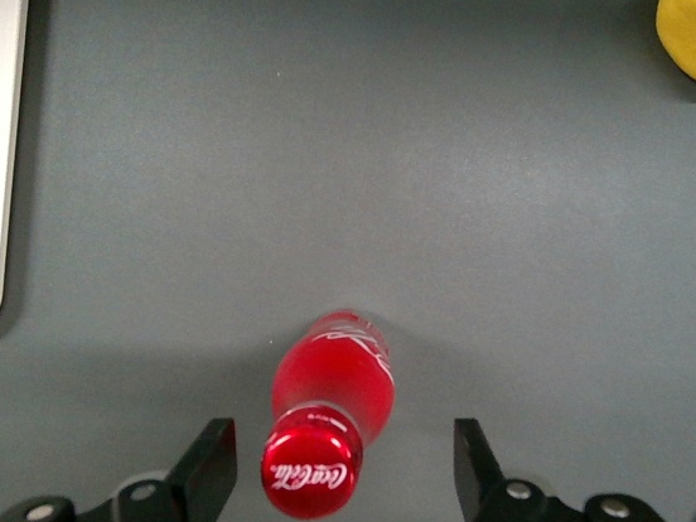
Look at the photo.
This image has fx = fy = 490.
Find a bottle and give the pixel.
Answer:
(332, 395)
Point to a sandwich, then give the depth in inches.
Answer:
I don't see any sandwich in this image.
